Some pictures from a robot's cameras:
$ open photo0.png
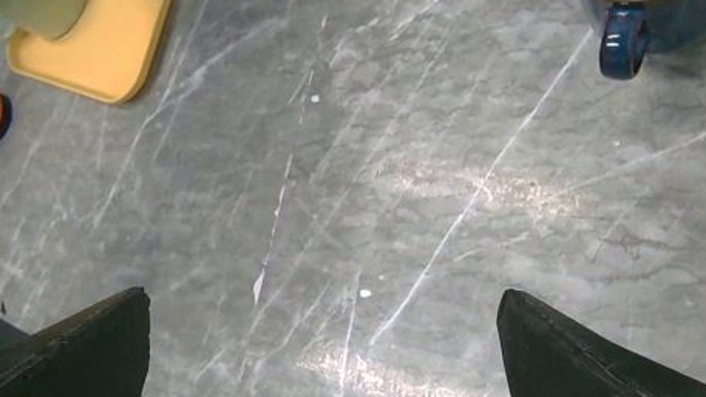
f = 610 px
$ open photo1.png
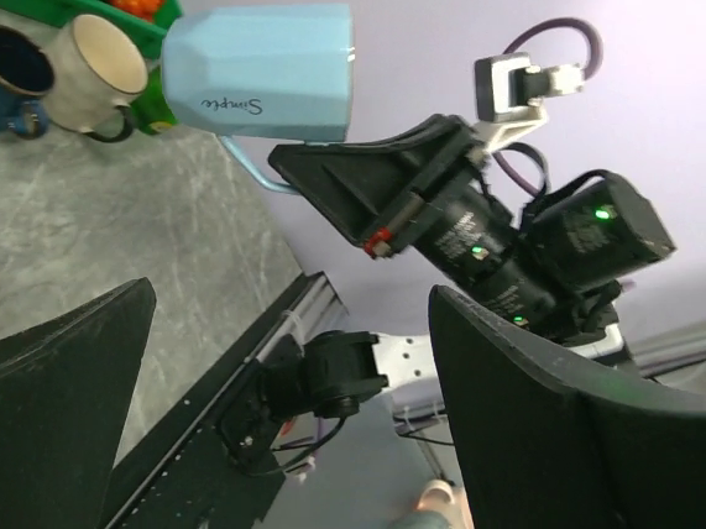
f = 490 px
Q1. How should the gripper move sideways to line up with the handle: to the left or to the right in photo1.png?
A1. left

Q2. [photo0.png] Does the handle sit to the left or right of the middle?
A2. right

